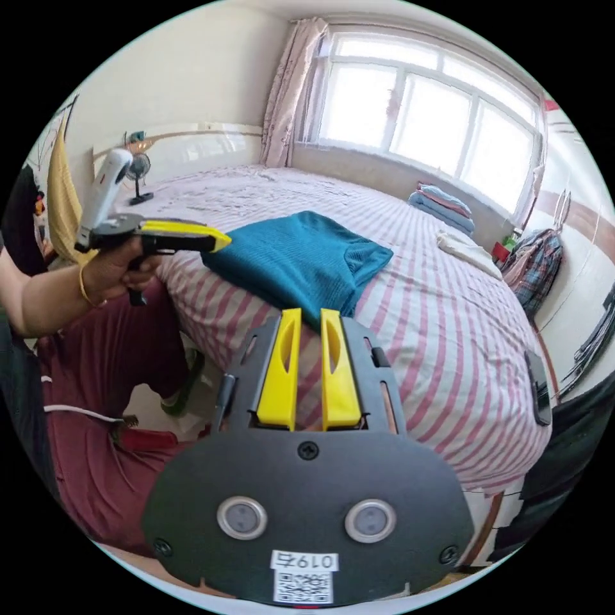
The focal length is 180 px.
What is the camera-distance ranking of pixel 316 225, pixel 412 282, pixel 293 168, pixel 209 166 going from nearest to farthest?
1. pixel 412 282
2. pixel 316 225
3. pixel 209 166
4. pixel 293 168

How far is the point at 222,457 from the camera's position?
1.62 inches

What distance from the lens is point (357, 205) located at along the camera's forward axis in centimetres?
93.4

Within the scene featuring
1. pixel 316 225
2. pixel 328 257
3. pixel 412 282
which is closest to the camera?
pixel 328 257

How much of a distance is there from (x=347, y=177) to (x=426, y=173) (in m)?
1.02

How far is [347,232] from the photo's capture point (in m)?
0.49

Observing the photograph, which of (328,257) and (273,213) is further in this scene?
(273,213)

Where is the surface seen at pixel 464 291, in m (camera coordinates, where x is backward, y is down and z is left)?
(-0.410, -0.061, -0.453)

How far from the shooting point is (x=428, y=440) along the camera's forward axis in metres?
0.21

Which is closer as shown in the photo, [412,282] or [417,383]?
[417,383]

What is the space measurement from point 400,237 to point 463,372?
608 mm

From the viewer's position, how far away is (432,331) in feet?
0.95

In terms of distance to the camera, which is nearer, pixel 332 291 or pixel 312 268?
pixel 332 291

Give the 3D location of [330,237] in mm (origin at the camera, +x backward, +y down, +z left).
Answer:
(-480, -212, -58)

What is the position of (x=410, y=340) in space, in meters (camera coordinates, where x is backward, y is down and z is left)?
(-0.271, 0.046, -0.169)

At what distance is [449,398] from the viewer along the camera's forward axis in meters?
0.21

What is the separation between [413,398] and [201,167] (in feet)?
8.45

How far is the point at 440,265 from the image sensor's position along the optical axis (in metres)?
0.53

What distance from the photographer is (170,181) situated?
115.0 cm

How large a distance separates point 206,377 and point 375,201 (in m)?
1.61

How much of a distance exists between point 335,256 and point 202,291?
0.28 metres

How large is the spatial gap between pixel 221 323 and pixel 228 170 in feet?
7.30

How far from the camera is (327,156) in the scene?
1.90 m
